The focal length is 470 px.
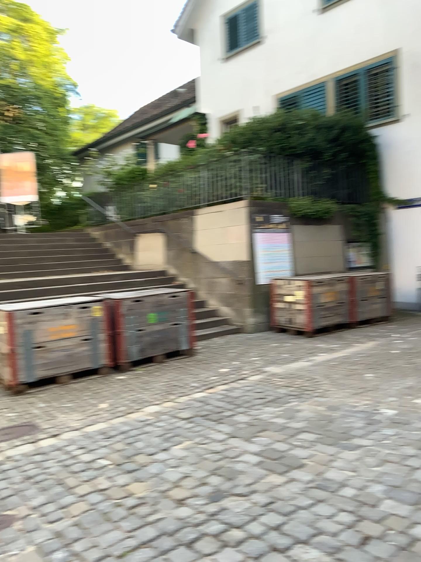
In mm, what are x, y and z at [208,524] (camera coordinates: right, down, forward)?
(-7, 1274, 2381)

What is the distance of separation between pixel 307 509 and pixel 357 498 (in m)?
0.29

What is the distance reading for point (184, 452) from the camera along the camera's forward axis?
3346mm

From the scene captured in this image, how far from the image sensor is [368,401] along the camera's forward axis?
162 inches

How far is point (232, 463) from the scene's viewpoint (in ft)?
10.1

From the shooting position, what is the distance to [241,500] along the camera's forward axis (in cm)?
259

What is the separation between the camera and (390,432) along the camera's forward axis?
11.1 ft

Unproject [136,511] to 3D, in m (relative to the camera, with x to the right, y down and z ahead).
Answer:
(-0.41, 1.32, 2.60)

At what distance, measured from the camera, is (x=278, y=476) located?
2.84 metres

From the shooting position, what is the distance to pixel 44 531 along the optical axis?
2475 mm

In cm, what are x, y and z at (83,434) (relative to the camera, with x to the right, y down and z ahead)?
(-105, 132, 387)

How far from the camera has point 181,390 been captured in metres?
4.96

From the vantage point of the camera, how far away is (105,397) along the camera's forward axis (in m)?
4.94

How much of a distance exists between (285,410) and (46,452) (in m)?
1.97
